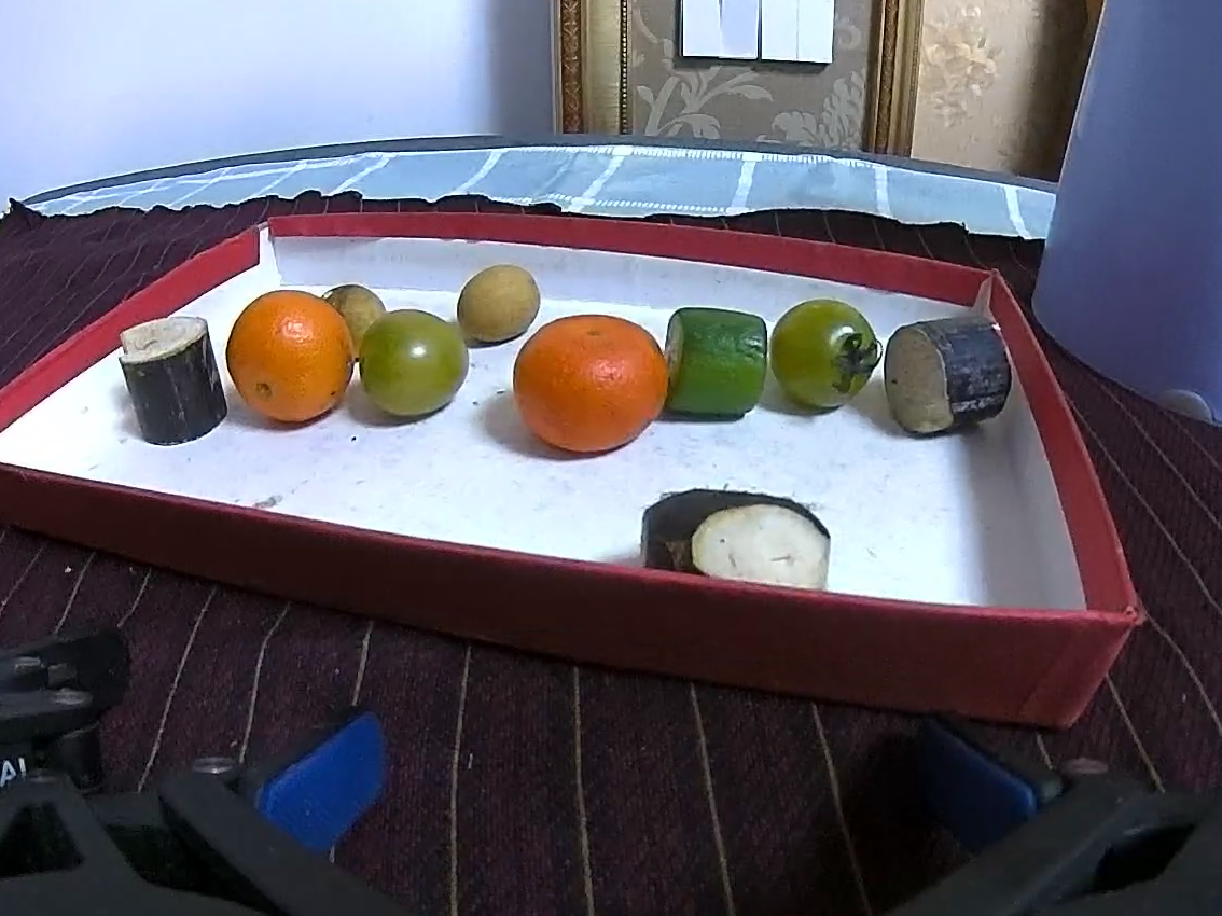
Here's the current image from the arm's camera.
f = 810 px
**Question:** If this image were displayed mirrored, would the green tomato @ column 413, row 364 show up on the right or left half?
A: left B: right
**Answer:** B

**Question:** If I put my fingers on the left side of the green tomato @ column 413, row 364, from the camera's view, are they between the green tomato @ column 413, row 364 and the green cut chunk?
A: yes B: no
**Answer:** B

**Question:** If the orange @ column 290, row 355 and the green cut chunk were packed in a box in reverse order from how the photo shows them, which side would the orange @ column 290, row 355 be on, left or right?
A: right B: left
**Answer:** A

